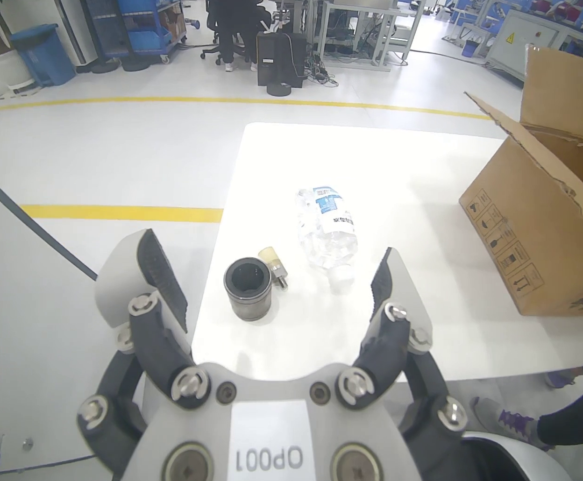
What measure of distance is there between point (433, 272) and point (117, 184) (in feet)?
5.340

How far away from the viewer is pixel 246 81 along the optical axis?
2377 millimetres

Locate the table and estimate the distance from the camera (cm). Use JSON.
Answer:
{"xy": [367, 149], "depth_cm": 54.5}

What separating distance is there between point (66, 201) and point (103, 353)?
1.189m

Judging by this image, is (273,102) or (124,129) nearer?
(124,129)

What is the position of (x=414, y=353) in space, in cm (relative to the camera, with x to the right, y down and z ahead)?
(4.5, 4.1, 8.2)

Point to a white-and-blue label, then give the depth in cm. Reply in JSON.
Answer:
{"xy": [332, 208], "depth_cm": 33.1}

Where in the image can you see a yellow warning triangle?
(510, 38)

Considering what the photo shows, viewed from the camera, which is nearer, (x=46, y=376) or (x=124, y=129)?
(x=46, y=376)

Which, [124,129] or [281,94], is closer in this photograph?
[124,129]

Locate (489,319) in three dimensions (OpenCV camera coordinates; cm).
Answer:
(27.2, 10.9, 30.5)

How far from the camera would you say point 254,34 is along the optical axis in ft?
7.765

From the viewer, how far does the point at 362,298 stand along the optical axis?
0.310 m

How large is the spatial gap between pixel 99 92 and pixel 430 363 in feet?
10.693

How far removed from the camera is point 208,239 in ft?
3.565

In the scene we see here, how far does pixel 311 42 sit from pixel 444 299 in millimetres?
3919

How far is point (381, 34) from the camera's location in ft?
9.661

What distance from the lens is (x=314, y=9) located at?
8.921 feet

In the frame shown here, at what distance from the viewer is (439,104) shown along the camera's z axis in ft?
7.895

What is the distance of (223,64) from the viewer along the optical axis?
2.691 meters

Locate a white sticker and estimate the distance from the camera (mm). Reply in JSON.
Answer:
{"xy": [269, 449], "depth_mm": 48}
